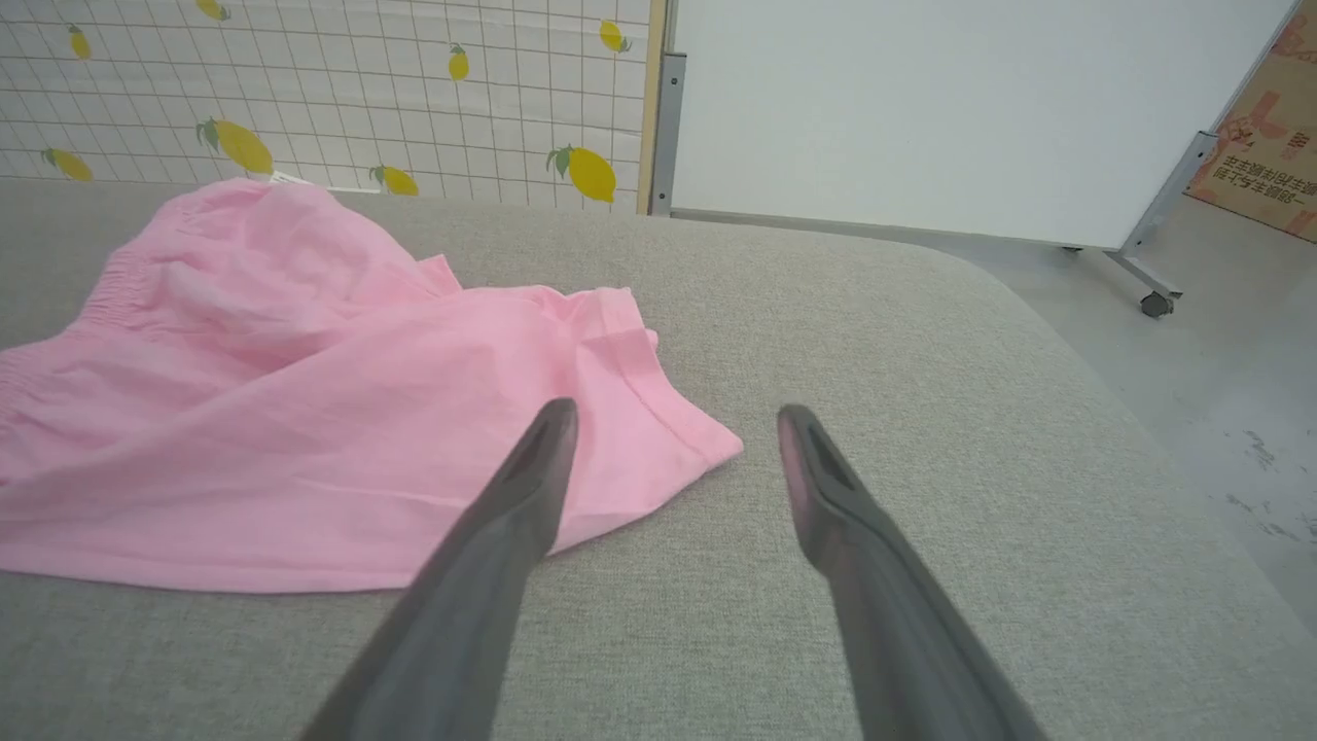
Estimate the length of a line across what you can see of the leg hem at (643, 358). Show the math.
True span ≈ 9.5 cm
Opposite edges: (601, 301), (721, 462)
Apparent span = sqrt((721 - 601)^2 + (462 - 301)^2) = 201 px
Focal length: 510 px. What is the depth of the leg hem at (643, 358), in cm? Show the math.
Distance from the camera = focal length * true span / apparent span = 510 * 9.5 / 201 = 24.1 cm
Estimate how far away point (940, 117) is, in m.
1.00
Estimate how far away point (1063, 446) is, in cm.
26.7
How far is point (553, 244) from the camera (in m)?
0.36
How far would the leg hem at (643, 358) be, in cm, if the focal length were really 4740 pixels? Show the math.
Distance from the camera = focal length * true span / apparent span = 4740 * 9.5 / 201 = 224.0 cm
